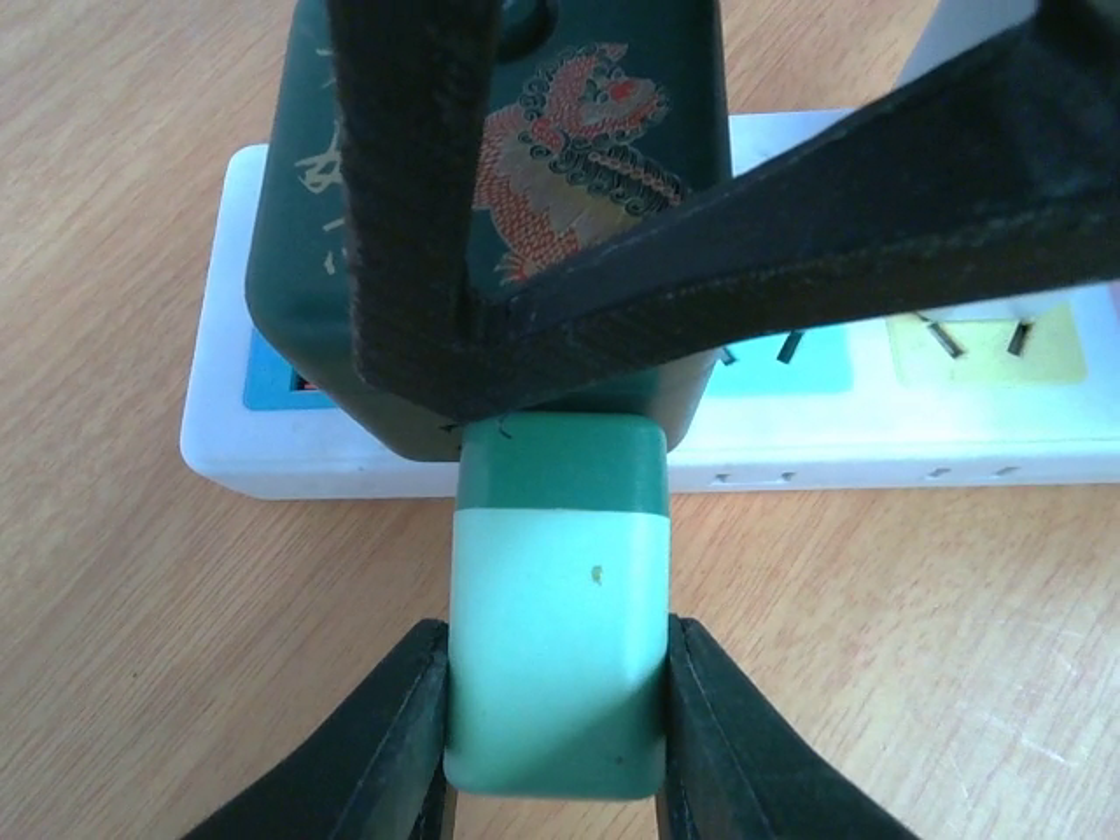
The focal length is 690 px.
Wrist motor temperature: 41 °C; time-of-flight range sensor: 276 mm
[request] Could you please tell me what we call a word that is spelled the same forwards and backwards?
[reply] A word that reads the same in both directions is called a palindrome.
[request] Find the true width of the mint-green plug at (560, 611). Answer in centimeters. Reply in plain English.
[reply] My estimate is 2.6 centimetres.
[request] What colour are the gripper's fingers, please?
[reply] Black
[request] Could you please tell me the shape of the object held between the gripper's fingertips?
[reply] It looks like a rectangular block with rounded corners.
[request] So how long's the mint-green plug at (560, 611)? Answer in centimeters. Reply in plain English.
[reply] That's around 4.4 centimetres.
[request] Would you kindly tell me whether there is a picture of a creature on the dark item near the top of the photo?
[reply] Yes, there is a decorative creature on it.
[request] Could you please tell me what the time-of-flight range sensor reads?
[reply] 276 mm
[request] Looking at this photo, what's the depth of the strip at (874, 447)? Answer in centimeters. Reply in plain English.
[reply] Close to 12.5 centimetres.
